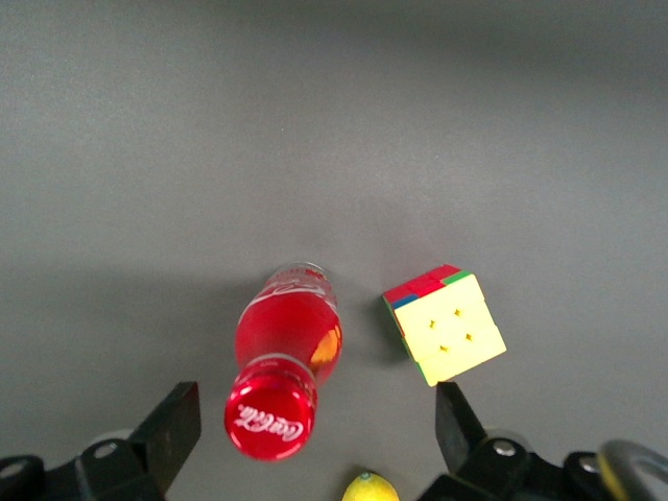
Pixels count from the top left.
To tow the coke bottle at (282, 372) over to the puzzle cube at (445, 324), which way should the robot drag it, left or right?
=> Right
If the robot pushed the coke bottle at (282, 372) sideways toward the puzzle cube at (445, 324), would it push to the right or left, as seen by the camera?
=> Right
To focus on the puzzle cube at (445, 324) instead of the coke bottle at (282, 372), should a photographer set the lens farther or nearer?
=> Farther
